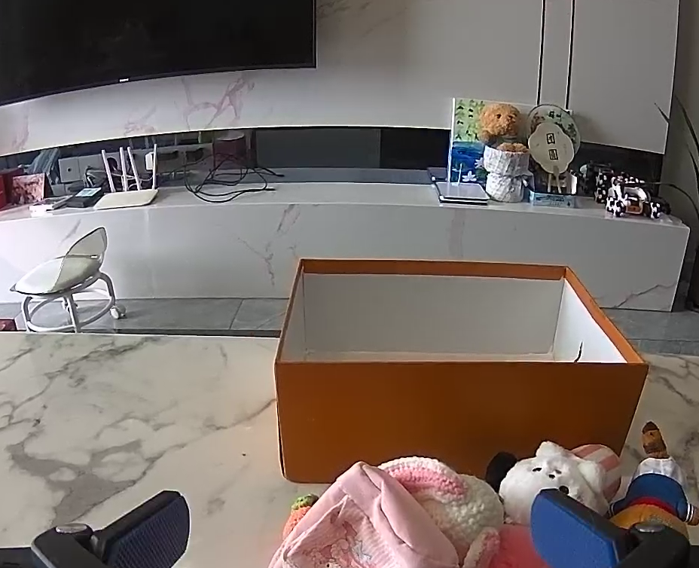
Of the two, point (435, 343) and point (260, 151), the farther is point (260, 151).
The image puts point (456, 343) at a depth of 2.1 ft.
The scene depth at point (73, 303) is 4.7 ft.
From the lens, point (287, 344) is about 1.5 ft away.
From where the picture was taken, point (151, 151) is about 5.9 ft away.
